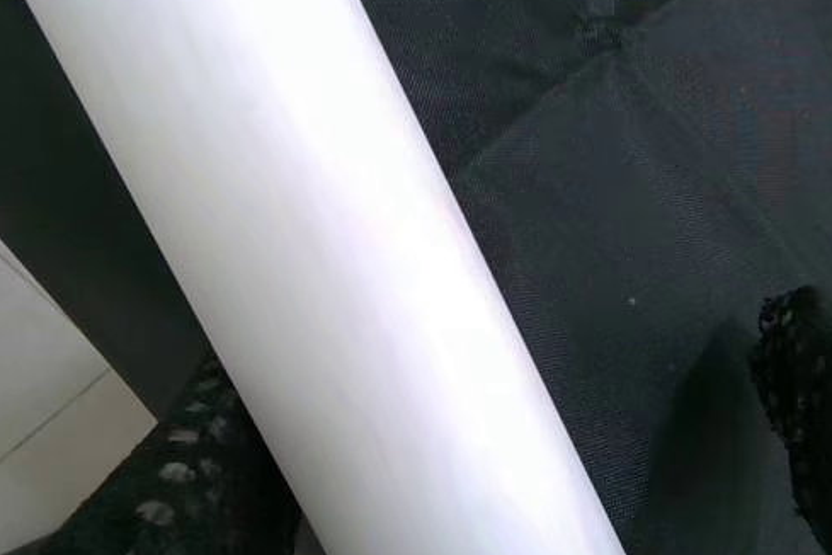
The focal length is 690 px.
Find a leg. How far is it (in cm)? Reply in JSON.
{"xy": [334, 303], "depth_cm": 6.3}
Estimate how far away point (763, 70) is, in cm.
12.8
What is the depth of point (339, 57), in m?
0.07
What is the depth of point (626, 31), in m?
0.12
